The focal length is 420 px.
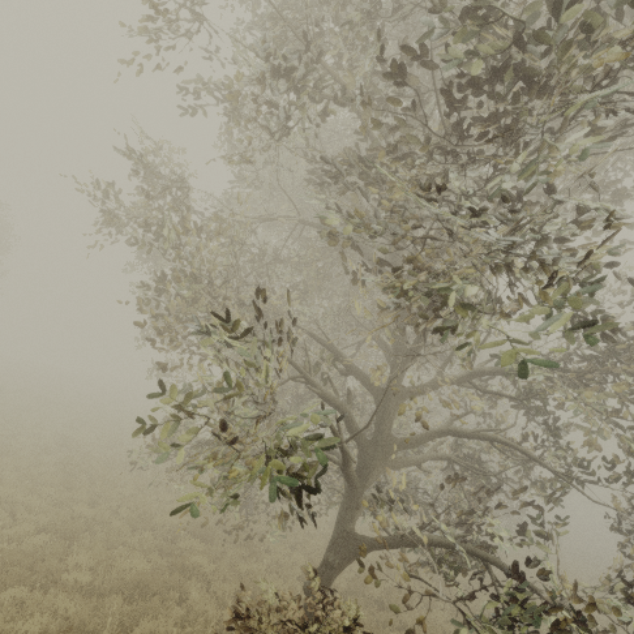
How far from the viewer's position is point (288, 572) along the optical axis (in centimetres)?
1152

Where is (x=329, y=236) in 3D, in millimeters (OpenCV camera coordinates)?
(160, -1079, 5631)

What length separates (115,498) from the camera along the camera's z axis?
12823 mm

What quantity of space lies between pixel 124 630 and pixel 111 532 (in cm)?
342

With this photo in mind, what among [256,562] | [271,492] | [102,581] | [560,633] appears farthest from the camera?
[256,562]

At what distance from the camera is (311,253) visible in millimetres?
10166

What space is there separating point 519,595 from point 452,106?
5.55m

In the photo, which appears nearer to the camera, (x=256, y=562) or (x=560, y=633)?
(x=560, y=633)

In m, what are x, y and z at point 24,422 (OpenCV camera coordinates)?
(-13.85, 4.96, 19.29)

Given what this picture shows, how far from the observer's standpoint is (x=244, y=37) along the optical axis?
9.22 m

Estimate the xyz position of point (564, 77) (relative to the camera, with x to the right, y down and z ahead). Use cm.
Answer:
(178, -173, 307)

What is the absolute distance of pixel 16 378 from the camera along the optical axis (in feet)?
106

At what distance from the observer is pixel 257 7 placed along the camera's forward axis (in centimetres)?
823

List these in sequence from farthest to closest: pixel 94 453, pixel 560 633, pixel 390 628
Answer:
pixel 94 453, pixel 390 628, pixel 560 633

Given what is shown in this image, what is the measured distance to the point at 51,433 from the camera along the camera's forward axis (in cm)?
1949

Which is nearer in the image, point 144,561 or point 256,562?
point 144,561

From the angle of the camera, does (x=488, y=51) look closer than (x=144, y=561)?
Yes

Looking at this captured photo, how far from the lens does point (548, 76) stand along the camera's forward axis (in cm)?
324

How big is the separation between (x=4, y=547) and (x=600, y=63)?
1152 centimetres

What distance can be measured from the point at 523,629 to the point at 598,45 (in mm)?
5568

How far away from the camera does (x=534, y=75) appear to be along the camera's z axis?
3.56 meters
